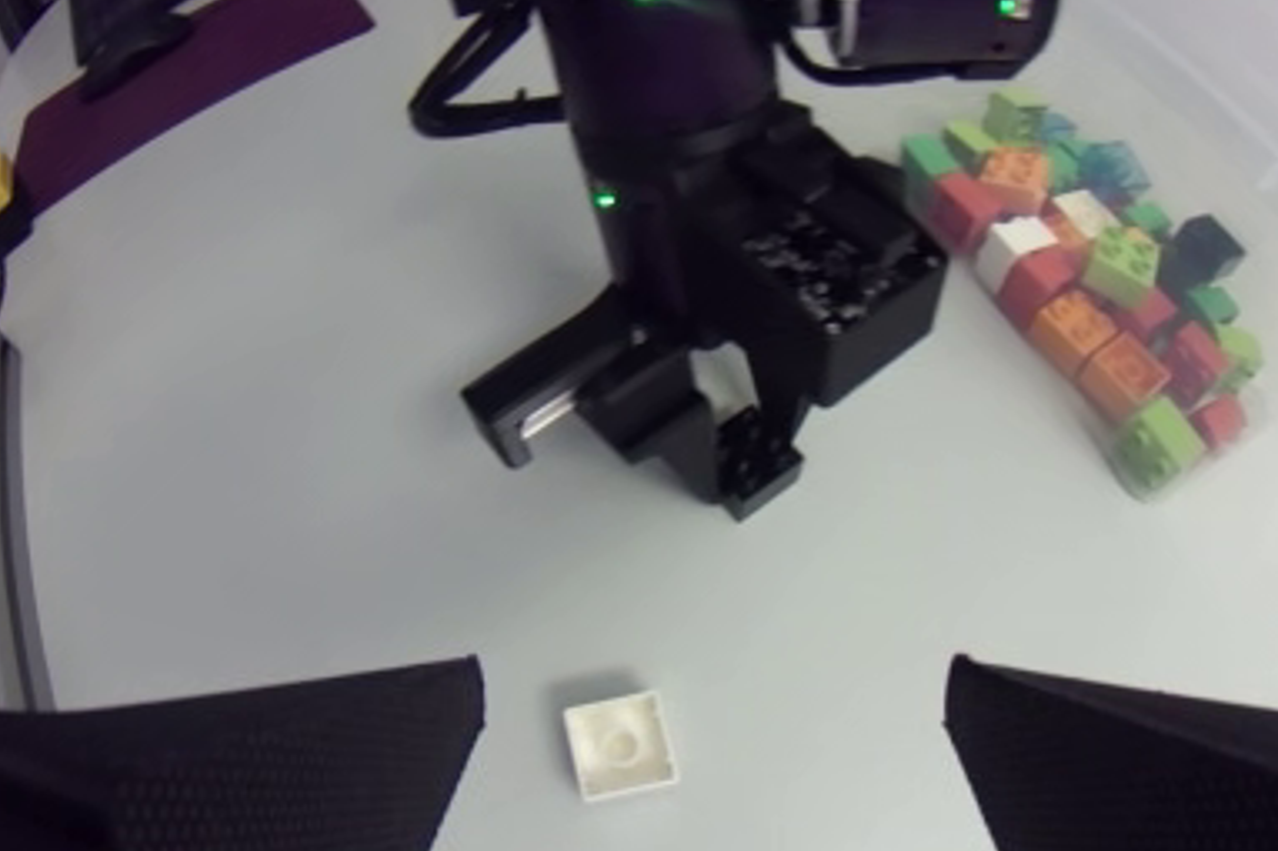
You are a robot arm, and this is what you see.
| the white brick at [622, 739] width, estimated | 3.2 cm. |
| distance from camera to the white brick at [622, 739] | 23.6 cm. |
